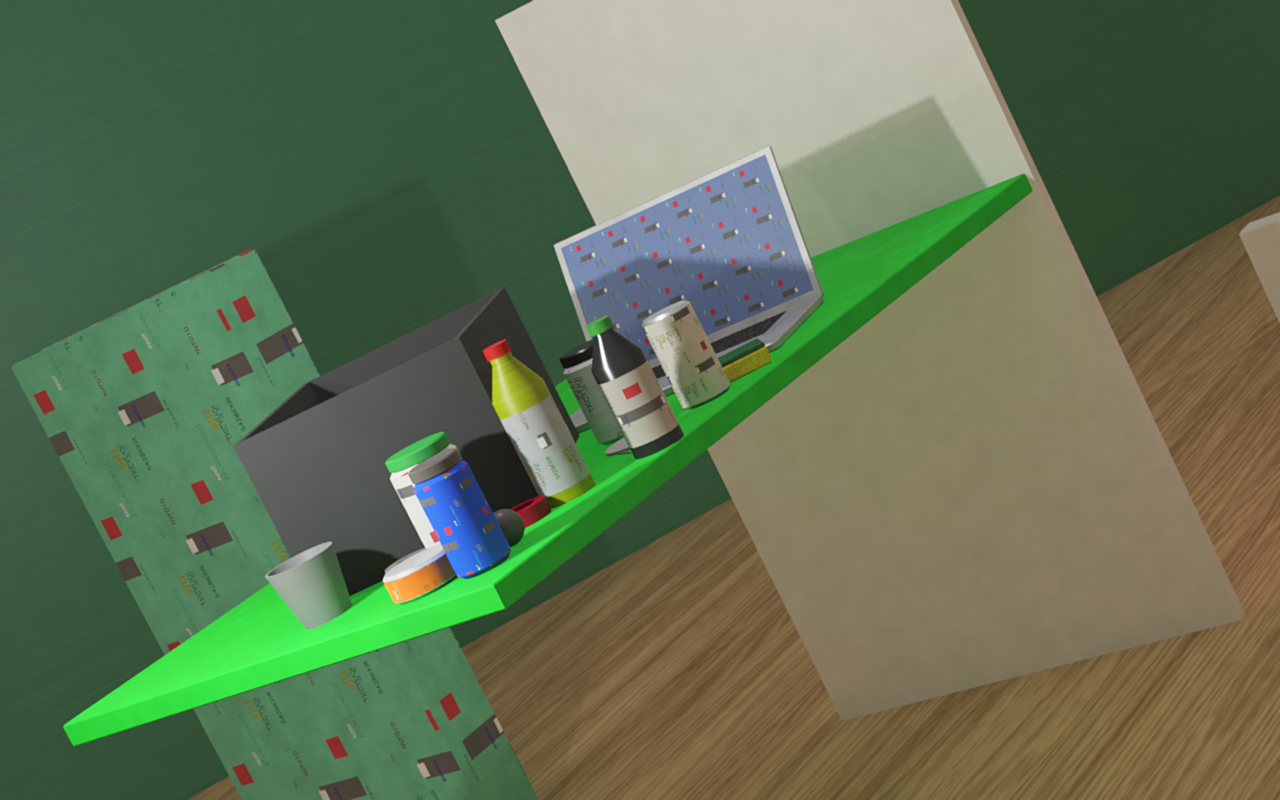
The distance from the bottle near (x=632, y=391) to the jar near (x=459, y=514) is 0.31 m.
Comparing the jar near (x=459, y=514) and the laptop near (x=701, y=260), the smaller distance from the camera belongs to the jar.
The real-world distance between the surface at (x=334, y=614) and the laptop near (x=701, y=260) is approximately 0.89 m.
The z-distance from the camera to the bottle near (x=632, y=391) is 2.97 m.
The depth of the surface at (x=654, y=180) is 4.14 m.
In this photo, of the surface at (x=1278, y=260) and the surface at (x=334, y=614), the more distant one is the surface at (x=1278, y=260).
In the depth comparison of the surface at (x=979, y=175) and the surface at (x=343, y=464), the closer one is the surface at (x=343, y=464).
